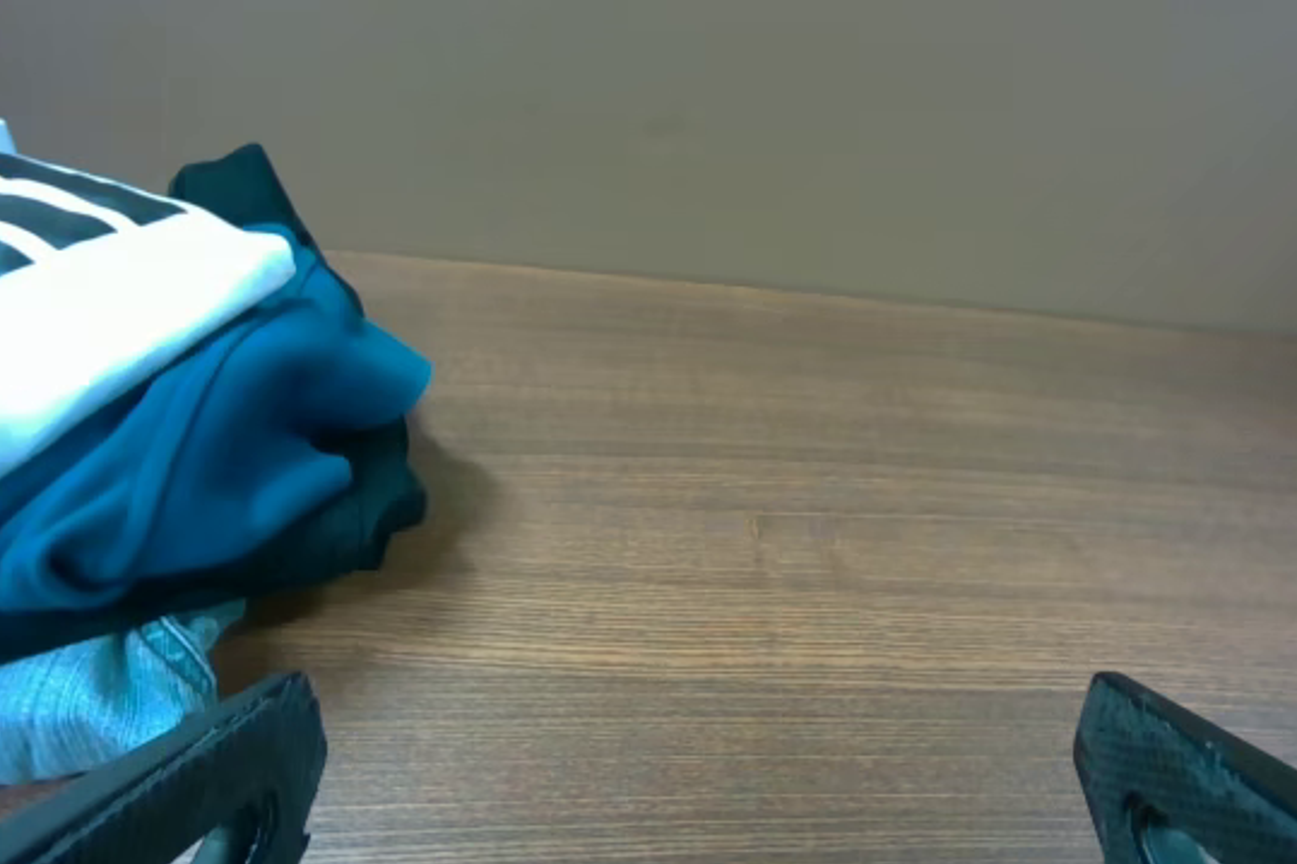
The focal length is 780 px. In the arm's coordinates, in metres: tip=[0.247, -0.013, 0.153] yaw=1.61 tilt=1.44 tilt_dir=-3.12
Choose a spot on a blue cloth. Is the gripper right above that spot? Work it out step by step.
Blue cloth: pixel (188, 470)
Where the gripper would land: below the image
Offset right in the image: about -0.147 m
Offset up in the image: about 0.128 m
Image right, in the arm's axes = (cos(yaw), sin(yaw)) = (cos(1.61), sin(1.61)) = (-0.039, 0.999)
Image up, in the arm's axes = (-sin(yaw), cos(yaw)) = (-0.999, -0.039)
Move = offset right * image right + offset up * image up = -0.147 * (-0.039, 0.999) + 0.128 * (-0.999, -0.039) = (-0.122, -0.152) m
Goal = tip + move = (0.247, -0.013) + (-0.122, -0.152) = (0.125, -0.165) m
Length of the move = sqrt((-0.122)^2 + (-0.152)^2) = 0.195 m
Lined up (within 0.02 m)? 0.195 >= 0.02, so no
